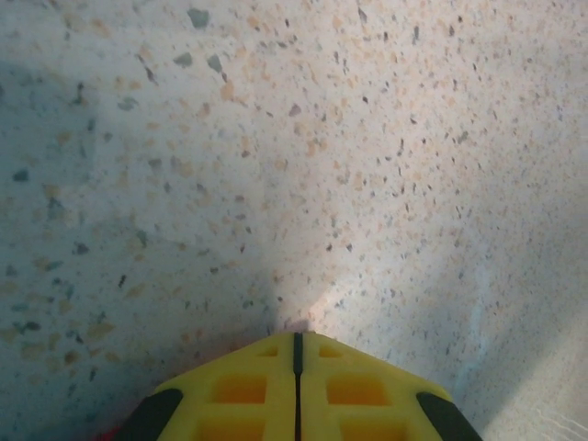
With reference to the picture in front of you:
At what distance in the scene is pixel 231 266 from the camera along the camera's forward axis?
3.41 inches

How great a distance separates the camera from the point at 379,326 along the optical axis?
0.129 meters

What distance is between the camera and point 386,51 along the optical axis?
0.105 metres

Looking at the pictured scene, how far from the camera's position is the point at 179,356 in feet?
0.272

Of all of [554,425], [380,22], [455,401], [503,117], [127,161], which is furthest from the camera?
[554,425]

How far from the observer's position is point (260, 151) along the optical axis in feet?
0.281

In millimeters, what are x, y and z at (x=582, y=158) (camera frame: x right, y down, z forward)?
(189, -40, 232)

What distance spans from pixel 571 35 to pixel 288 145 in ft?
0.615

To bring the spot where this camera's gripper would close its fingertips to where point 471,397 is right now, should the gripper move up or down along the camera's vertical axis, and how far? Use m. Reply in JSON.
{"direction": "down", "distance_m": 0.063}

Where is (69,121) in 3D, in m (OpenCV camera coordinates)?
(-0.039, -0.017, 0.062)

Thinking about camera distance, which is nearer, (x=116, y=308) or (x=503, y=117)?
(x=116, y=308)

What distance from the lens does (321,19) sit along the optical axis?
0.291 feet

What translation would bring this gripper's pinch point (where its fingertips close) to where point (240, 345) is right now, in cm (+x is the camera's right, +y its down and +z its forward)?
(-1.5, -0.2, 0.0)

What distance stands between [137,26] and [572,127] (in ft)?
0.795

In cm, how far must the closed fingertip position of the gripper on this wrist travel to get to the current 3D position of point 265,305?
1.5

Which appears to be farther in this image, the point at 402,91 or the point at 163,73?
the point at 402,91

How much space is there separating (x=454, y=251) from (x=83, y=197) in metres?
0.138

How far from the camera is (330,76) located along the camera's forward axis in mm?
94

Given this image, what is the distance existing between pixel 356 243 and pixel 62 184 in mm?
79

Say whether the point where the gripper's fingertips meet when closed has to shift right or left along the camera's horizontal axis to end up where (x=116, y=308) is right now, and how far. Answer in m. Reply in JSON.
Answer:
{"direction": "left", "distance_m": 0.037}

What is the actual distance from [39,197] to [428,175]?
116 millimetres

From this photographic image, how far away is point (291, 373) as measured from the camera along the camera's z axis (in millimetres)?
69

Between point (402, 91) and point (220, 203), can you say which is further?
point (402, 91)

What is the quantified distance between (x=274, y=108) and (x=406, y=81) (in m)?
0.051

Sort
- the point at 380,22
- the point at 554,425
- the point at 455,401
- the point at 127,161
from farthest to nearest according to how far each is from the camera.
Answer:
the point at 554,425 > the point at 455,401 > the point at 380,22 > the point at 127,161

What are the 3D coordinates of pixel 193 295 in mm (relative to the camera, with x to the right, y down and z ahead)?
(-23, 17, 82)

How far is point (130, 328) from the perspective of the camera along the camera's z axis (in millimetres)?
75
